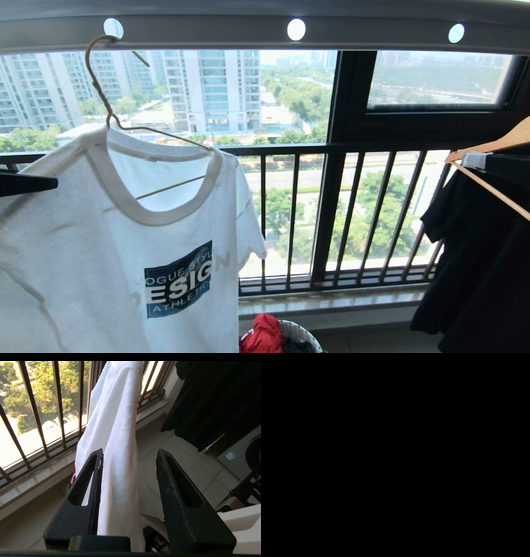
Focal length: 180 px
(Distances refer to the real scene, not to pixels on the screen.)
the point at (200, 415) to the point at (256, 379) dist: 9.8 inches
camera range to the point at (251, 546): 10.7 inches
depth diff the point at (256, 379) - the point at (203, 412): -7.3 inches
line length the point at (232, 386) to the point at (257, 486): 18.2 inches
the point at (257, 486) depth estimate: 18.9 inches
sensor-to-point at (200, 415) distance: 35.4 inches
